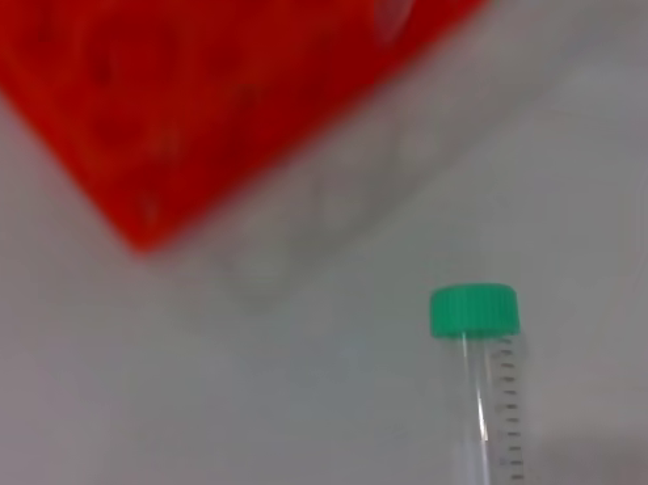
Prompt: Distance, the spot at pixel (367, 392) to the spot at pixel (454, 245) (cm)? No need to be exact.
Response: Around 6 cm.

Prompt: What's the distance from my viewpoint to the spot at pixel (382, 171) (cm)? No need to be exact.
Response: Around 28 cm.

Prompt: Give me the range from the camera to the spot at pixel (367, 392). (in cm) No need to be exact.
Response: Around 25 cm.

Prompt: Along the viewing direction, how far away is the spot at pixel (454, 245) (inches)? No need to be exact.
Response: Around 11 in.

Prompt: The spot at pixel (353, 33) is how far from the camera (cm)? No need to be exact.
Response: Around 27 cm.

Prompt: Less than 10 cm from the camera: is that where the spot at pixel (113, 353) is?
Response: No.

